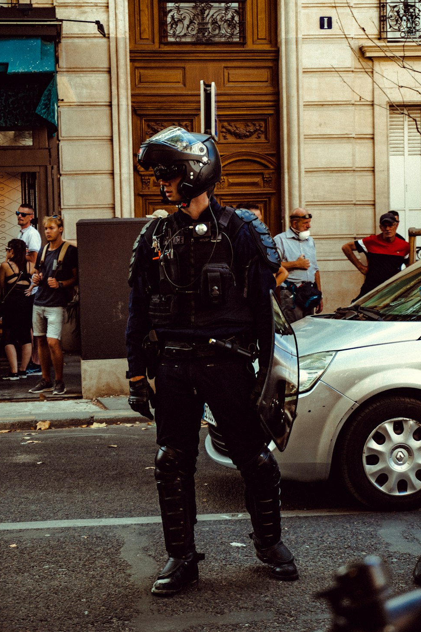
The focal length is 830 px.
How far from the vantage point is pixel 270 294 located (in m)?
3.68

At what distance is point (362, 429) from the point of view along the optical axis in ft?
15.0

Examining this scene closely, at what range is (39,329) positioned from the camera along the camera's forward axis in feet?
28.8

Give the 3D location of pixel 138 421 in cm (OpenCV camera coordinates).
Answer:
(-66, 97, 755)

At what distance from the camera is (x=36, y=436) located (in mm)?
7076

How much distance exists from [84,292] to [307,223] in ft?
8.21

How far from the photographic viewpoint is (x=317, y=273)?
915cm

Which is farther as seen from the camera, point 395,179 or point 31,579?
point 395,179

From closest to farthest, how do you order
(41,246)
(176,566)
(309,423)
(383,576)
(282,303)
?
(383,576) < (176,566) < (309,423) < (282,303) < (41,246)

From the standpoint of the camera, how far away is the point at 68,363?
1135 centimetres

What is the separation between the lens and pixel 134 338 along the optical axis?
3.79 metres

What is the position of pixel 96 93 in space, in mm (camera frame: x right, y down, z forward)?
(-1741, -3395, 12628)

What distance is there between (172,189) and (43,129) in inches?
374

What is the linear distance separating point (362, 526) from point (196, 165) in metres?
2.09

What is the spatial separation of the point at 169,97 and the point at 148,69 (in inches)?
21.6

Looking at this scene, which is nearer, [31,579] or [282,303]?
[31,579]

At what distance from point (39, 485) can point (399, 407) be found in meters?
2.42

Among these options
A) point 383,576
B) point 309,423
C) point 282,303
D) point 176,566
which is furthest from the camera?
point 282,303

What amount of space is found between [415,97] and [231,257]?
1053cm

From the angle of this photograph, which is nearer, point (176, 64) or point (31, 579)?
point (31, 579)

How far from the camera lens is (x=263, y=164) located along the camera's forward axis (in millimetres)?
13371

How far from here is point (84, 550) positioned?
408 centimetres

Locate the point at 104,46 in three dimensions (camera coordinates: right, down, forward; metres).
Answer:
(-1.61, -4.09, 12.57)
